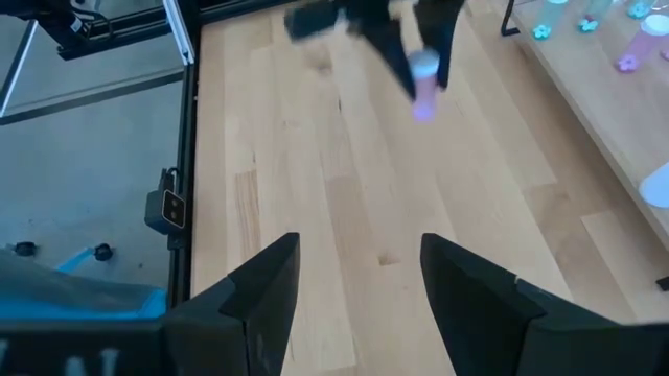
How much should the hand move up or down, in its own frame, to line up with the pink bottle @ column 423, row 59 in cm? Up by 5.3 cm
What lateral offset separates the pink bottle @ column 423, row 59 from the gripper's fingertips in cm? Right by 6.2 cm
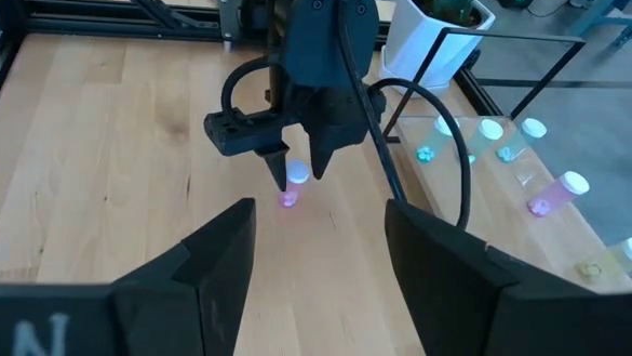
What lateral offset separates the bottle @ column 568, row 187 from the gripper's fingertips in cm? Right by 29.7 cm
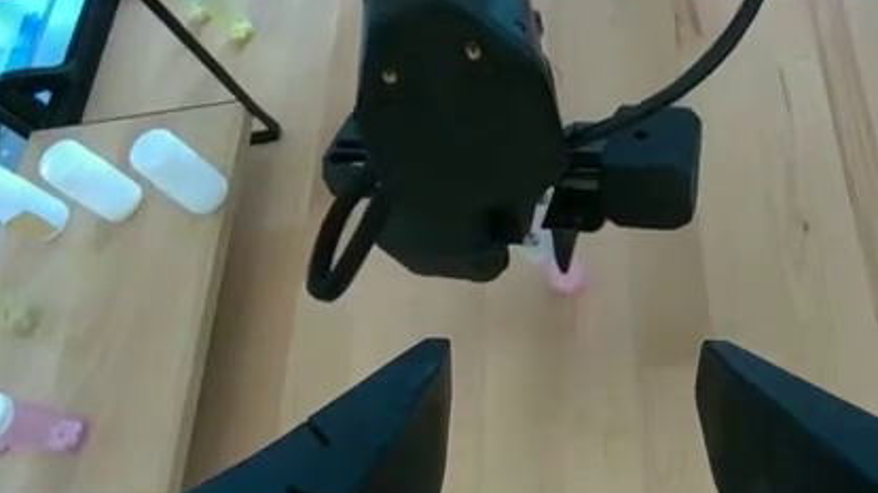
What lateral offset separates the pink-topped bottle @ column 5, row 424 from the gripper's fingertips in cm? Left by 29.1 cm
